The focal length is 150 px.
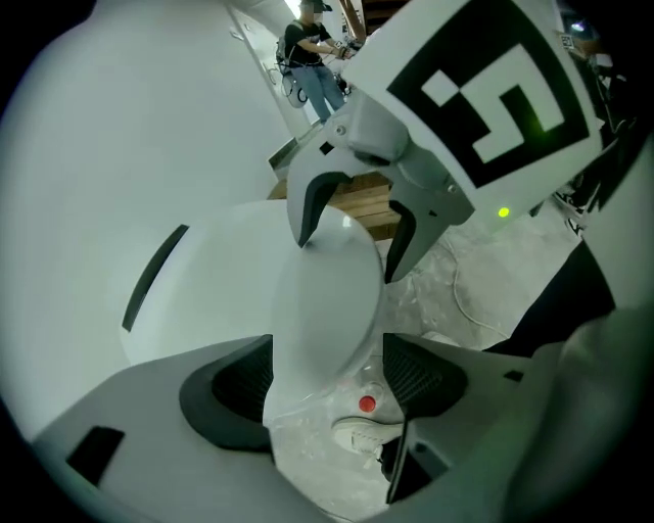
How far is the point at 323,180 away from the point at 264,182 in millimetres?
1198

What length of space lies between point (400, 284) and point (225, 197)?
0.97 meters

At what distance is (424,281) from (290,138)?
6.654 feet

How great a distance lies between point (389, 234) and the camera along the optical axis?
2.271 ft

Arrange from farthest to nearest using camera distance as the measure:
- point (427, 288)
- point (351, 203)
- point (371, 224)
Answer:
1. point (351, 203)
2. point (371, 224)
3. point (427, 288)

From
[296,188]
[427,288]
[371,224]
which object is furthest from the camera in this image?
[371,224]

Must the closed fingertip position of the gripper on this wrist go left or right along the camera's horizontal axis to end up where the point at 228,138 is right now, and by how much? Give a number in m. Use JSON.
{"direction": "left", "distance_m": 0.639}

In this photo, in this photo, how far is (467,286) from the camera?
1.546 ft

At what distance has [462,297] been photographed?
18.02 inches

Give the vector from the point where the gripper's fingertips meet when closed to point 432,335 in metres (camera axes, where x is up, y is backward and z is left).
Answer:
(-0.186, -0.302, -0.327)

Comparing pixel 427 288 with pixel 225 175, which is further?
pixel 225 175

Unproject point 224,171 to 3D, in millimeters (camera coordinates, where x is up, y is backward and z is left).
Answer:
(520, -718, 598)

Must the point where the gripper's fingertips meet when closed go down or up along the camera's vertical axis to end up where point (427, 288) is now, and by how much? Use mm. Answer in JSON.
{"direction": "down", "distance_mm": 51}

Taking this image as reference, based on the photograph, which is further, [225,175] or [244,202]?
[244,202]

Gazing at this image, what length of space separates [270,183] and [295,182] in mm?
1242

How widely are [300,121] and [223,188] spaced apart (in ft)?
7.08

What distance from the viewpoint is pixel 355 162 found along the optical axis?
10.2cm

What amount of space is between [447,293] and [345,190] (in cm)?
77.7

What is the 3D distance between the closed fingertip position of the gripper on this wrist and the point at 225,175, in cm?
102.0

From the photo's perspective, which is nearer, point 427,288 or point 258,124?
point 427,288

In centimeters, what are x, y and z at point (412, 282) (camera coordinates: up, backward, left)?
(-8.3, -55.4, -32.7)

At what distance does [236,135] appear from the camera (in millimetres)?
785

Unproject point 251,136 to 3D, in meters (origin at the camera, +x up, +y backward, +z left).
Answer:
(0.971, -0.935, 0.591)

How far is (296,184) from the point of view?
121 mm

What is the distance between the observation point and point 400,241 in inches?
5.07

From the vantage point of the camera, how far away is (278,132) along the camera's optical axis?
1.30 metres

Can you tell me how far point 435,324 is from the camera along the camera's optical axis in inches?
17.60
